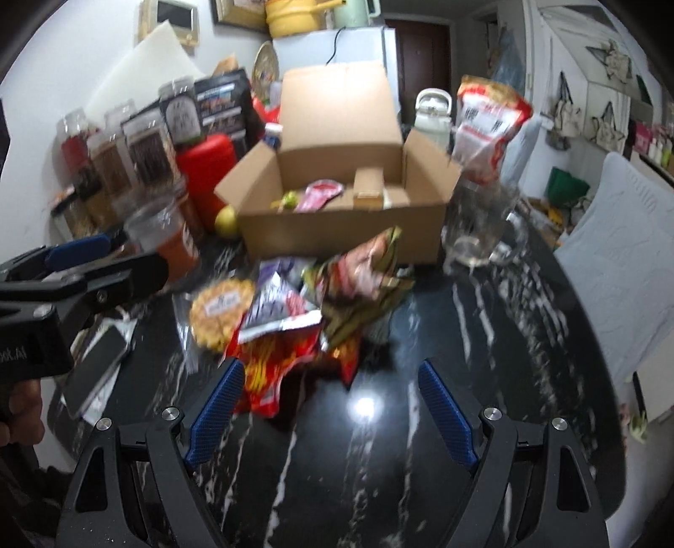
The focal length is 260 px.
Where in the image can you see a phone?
(97, 363)

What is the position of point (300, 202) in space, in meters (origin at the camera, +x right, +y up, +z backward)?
(-0.056, 0.147, -0.433)

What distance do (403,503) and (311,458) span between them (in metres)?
0.08

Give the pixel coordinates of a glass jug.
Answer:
(480,224)

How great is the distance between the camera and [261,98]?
23.25 inches

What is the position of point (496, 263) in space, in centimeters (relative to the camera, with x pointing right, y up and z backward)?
(22.3, 3.3, -30.2)

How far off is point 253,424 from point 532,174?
238.9cm

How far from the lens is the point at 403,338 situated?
241mm

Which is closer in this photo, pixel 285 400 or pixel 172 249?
pixel 285 400

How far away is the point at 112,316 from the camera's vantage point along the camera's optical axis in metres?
0.29

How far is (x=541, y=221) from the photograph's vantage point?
1365 millimetres

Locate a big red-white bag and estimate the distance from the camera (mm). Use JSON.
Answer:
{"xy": [485, 122], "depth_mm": 320}

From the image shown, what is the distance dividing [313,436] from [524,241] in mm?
282

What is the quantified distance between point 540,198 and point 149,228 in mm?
2552

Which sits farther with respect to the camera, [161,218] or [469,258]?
[469,258]

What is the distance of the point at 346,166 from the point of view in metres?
0.45

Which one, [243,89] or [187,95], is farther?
[243,89]

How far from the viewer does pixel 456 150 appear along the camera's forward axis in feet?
1.29

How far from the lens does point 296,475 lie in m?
0.16

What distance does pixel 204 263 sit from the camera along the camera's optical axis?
1.169 feet

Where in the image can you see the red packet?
[278, 363]
